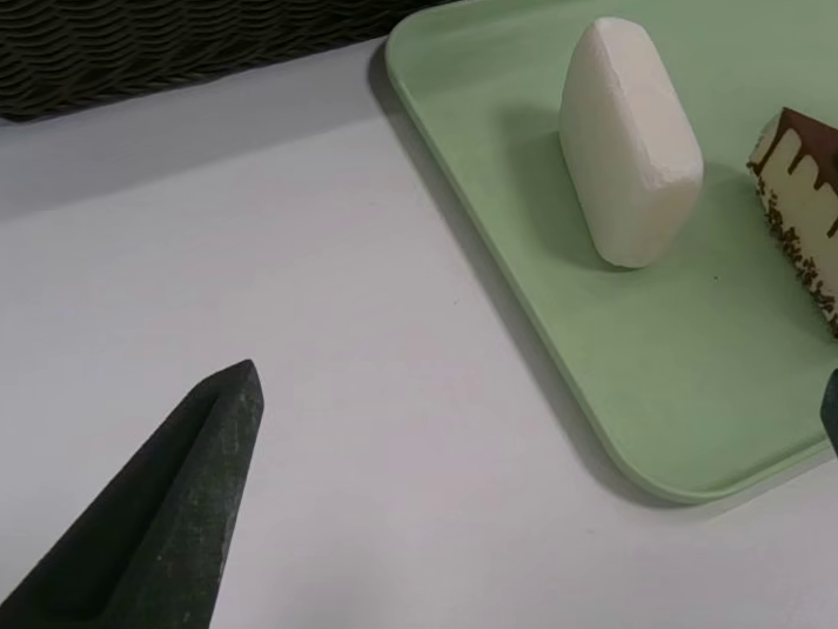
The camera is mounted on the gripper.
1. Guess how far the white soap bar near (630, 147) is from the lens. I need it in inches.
About 10.9 in.
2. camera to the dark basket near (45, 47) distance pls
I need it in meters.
About 0.287 m.
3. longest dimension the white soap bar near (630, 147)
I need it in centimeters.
About 9.2 cm.
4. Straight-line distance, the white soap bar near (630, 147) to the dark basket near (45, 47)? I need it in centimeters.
About 22.6 cm.
